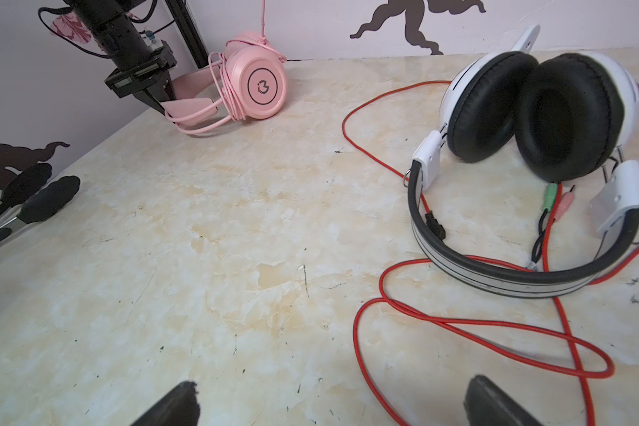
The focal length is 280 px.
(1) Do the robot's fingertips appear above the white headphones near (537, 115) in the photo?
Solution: No.
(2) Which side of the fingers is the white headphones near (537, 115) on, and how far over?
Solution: Around 205 millimeters to the right.
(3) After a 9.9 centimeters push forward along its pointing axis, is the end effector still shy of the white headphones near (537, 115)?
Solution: yes
